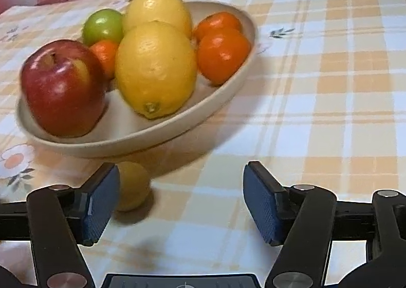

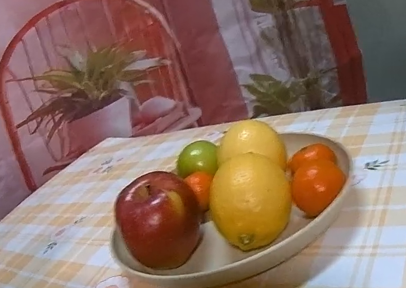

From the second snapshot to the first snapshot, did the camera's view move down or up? Down
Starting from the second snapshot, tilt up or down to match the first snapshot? Down
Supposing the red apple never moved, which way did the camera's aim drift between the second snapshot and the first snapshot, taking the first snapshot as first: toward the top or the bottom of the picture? The top
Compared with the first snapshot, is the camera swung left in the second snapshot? Yes
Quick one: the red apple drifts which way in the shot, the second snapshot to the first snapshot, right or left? Left
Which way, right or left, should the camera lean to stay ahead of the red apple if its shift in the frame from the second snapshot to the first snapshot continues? Left
